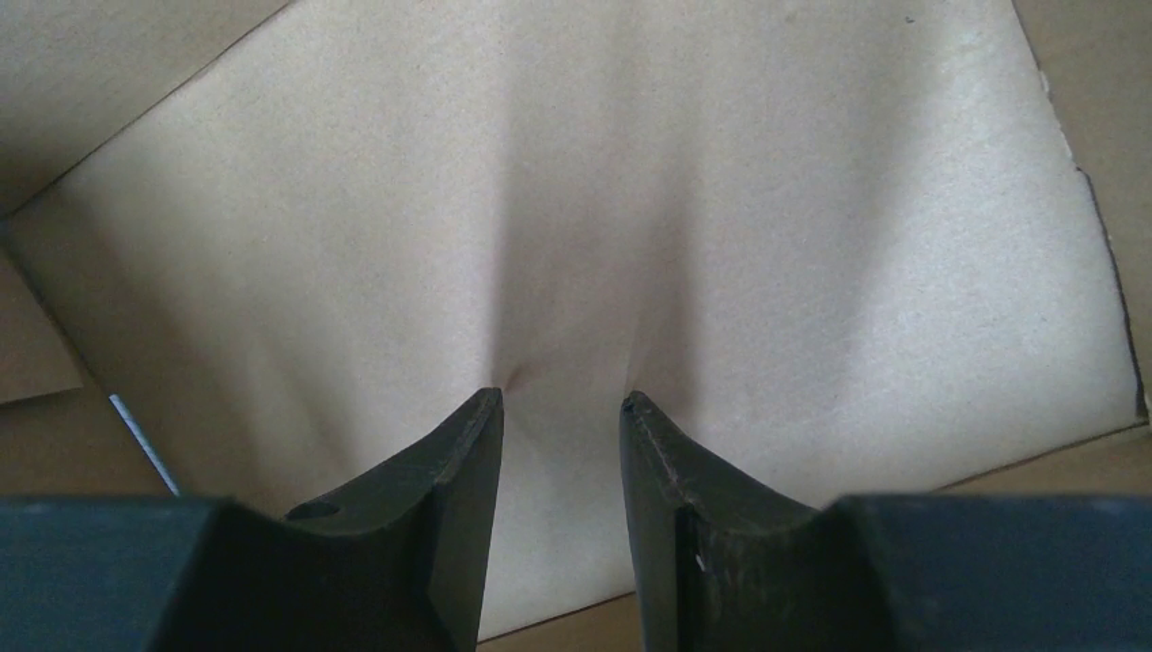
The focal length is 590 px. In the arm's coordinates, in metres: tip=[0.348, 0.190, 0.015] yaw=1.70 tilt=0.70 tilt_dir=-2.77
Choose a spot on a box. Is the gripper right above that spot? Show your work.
Box: pixel (257, 146)
Where the gripper would land: (561, 397)
Gap right in the picture: about -0.081 m
Gap up in the picture: about 0.065 m
Picture right, in the arm's axes = (cos(yaw), sin(yaw)) = (cos(1.70), sin(1.70)) = (-0.129, 0.992)
Picture up, in the arm's axes = (-sin(yaw), cos(yaw)) = (-0.992, -0.129)
Move = gap right * picture right + gap up * picture up = -0.081 * (-0.129, 0.992) + 0.065 * (-0.992, -0.129) = (-0.054, -0.089) m
Goal = tip + move = (0.348, 0.190) + (-0.054, -0.089) = (0.294, 0.101) m
Distance to move = sqrt((-0.054)^2 + (-0.089)^2) = 0.104 m
Lined up (within 0.02 m)? 0.104 >= 0.02, so no
